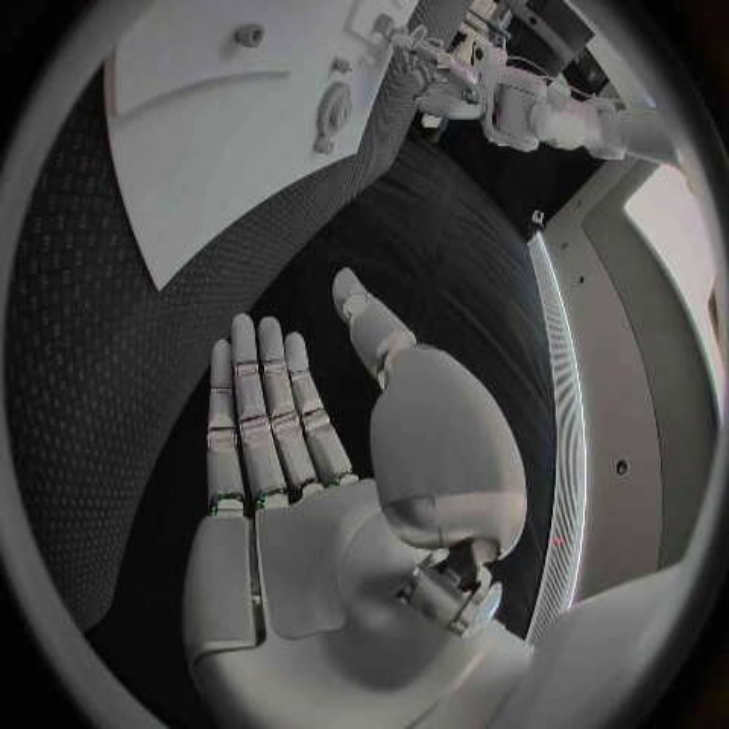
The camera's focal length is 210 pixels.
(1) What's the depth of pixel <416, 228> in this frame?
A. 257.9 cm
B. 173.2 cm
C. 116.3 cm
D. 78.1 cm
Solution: C
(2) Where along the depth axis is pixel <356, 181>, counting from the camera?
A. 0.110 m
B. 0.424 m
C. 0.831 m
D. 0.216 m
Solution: B
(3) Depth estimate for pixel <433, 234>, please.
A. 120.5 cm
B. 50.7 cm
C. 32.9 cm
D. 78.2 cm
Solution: A
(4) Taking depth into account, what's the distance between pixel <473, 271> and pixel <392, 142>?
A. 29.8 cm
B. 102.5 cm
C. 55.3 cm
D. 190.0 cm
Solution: B
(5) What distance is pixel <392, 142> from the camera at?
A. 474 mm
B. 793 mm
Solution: A
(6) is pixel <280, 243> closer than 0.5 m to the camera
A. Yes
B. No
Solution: A
